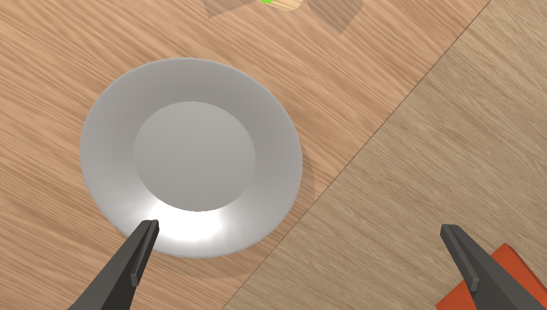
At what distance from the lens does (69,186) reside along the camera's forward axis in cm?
43.9

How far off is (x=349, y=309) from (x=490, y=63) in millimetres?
961

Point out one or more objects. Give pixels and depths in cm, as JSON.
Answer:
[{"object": "plate", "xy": [191, 156], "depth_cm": 42.4}]

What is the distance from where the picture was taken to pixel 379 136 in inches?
54.88

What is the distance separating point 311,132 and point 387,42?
4.02 inches

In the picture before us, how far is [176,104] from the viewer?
0.403m

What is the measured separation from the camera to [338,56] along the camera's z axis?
0.392 meters

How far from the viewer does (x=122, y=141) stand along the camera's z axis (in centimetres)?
41.2

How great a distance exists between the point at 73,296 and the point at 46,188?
0.130 metres

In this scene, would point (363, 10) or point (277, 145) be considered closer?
point (363, 10)

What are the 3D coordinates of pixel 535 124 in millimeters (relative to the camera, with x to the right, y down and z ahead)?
(789, -92, 1387)

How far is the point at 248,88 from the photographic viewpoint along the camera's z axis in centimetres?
38.4

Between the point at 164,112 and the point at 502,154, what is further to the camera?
the point at 502,154

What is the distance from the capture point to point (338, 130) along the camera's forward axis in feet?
1.379

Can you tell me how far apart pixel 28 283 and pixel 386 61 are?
0.425 m

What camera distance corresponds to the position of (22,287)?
487 millimetres

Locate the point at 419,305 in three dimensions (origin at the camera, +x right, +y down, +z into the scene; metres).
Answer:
(0.531, 0.547, 1.671)

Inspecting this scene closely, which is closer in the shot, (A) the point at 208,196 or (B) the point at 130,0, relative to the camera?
(B) the point at 130,0
